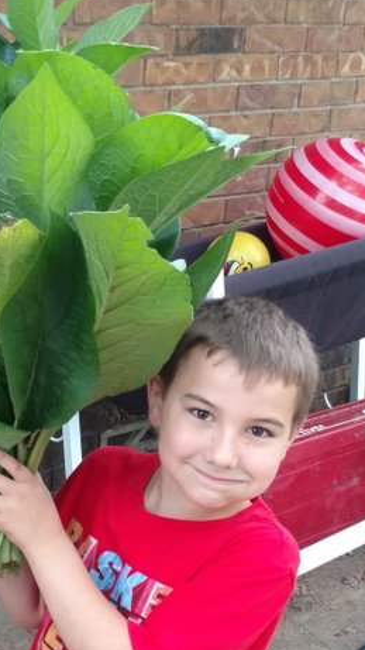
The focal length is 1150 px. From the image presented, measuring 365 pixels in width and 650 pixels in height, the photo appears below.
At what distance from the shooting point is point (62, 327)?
4.27ft

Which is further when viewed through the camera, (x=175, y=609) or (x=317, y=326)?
(x=317, y=326)

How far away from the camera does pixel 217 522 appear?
1.63 m

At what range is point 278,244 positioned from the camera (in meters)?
4.23

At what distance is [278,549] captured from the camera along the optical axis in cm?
159

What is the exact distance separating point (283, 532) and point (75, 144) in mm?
709

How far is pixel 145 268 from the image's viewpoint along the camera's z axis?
121 cm

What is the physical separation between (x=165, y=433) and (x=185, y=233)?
119 inches

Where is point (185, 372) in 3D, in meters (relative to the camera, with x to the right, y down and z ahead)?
(0.00, 0.07, 1.61)

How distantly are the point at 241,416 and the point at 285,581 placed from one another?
9.4 inches

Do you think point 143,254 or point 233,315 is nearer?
point 143,254

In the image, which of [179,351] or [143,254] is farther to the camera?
[179,351]

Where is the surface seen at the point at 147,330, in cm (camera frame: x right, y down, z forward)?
(-4, 1, 132)

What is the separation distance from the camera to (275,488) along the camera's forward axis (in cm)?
389

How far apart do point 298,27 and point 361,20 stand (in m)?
0.44

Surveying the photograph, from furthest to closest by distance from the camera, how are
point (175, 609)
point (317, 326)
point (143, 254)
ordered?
point (317, 326) → point (175, 609) → point (143, 254)

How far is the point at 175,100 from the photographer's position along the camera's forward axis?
4.41 metres

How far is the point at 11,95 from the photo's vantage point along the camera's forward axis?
1.42m

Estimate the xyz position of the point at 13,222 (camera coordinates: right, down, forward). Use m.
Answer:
(-0.17, -0.10, 1.18)

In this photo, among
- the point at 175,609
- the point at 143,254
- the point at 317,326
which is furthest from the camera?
the point at 317,326

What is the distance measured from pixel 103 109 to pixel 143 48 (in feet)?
0.83

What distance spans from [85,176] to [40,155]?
4.7 inches

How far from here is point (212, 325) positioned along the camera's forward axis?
5.29 ft
